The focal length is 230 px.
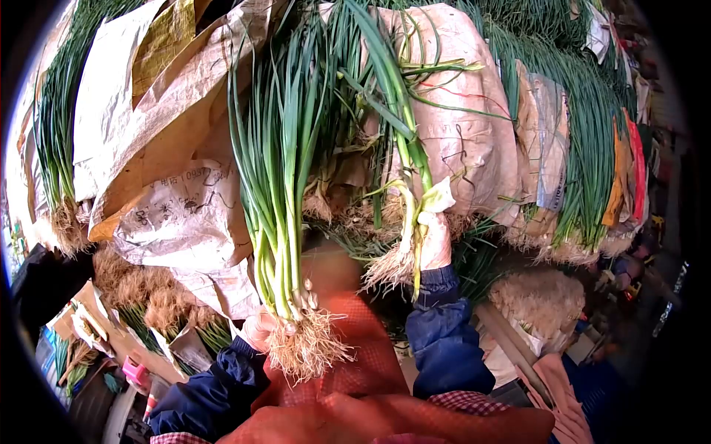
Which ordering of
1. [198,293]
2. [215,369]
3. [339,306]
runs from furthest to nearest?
[198,293] → [339,306] → [215,369]

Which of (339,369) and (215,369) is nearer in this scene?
(215,369)

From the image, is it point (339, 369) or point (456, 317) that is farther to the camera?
point (339, 369)

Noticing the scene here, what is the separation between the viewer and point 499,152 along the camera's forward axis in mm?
444

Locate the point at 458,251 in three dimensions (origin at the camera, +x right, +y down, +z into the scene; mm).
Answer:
(399, 155, 759)

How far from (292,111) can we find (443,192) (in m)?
0.27

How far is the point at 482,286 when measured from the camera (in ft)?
3.27

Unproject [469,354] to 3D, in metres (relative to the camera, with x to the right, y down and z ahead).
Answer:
(0.170, 0.206, 0.241)

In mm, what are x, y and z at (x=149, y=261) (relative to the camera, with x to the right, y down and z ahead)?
(-1222, 320, 950)

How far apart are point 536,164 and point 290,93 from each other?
0.74m

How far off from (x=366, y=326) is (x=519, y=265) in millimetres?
1522

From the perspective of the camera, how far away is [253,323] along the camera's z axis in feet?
0.87

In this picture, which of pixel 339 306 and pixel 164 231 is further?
pixel 339 306

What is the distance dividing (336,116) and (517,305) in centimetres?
148.5

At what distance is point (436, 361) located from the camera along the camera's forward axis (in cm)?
26.7

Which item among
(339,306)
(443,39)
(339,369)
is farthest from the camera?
(339,306)

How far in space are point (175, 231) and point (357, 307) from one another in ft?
1.55

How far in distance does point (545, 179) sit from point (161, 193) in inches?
41.14

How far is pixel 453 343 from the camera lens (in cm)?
25.7

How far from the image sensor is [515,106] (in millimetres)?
473

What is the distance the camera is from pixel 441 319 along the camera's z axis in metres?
0.29

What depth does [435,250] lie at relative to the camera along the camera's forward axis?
31.9 centimetres

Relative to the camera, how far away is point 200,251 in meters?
1.02
